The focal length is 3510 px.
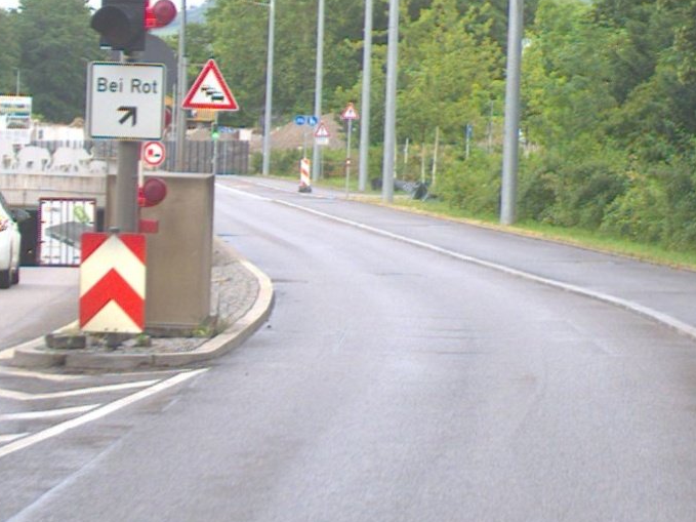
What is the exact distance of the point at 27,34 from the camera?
88.7 ft

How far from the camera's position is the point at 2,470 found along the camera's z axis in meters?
17.3

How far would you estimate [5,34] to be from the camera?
27.2 metres

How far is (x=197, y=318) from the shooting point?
97.7ft

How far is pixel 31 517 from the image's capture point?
15.1 m
